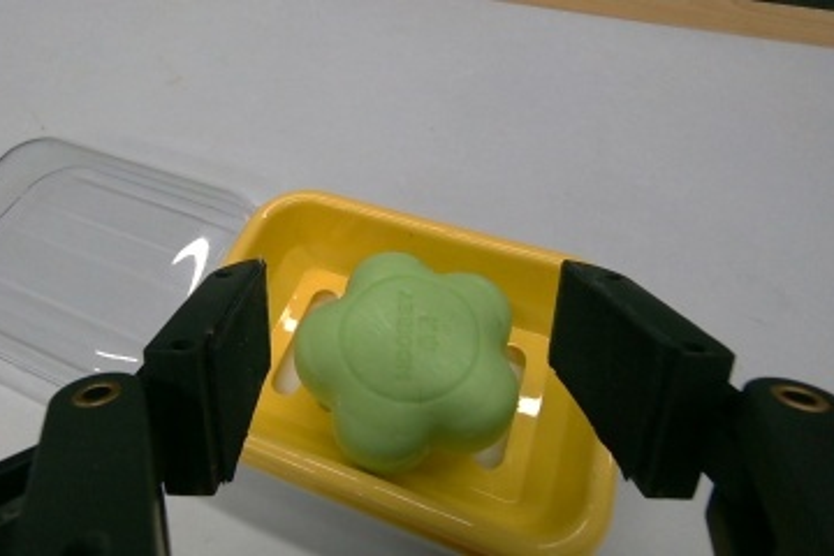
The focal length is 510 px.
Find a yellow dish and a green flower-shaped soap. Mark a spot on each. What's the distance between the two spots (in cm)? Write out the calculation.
Yellow dish: at (520, 501), depth: about 14.9 cm
Green flower-shaped soap: at (404, 367), depth: about 13.4 cm
Difference in the image plane: about 5.5 cm
Depth difference = 14.9 - 13.4 = 1.5 cm
Straight-line distance = sqrt(difference in the image plane^2 + depth difference^2) = sqrt(5.5^2 + 1.5^2) = 5.7 cm
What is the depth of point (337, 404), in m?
0.137
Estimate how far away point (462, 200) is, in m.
0.225
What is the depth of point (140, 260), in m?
0.216
